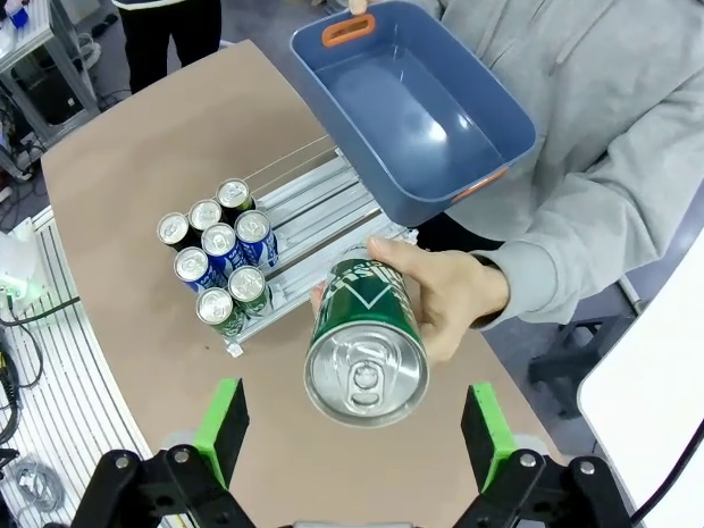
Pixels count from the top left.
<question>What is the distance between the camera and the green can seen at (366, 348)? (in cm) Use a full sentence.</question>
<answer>Seen from the camera, the green can seen at (366, 348) lies at a depth of 19.4 centimeters.</answer>
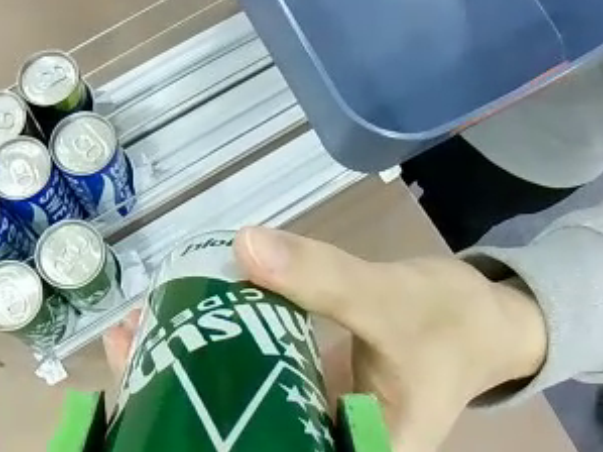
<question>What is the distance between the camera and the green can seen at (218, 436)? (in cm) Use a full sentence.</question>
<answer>Seen from the camera, the green can seen at (218, 436) lies at a depth of 10.9 centimeters.</answer>
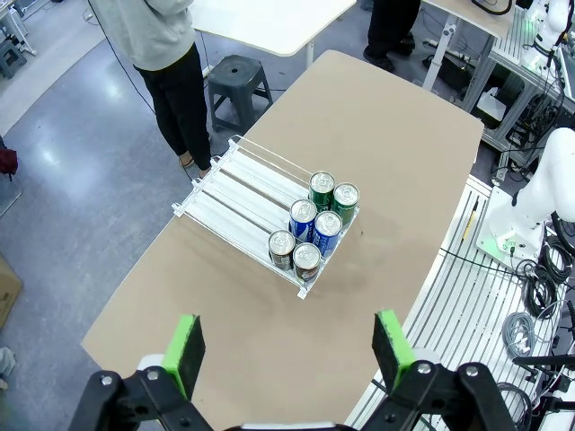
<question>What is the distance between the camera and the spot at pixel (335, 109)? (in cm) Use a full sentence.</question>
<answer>Seen from the camera, the spot at pixel (335, 109) lies at a depth of 90.4 centimeters.</answer>
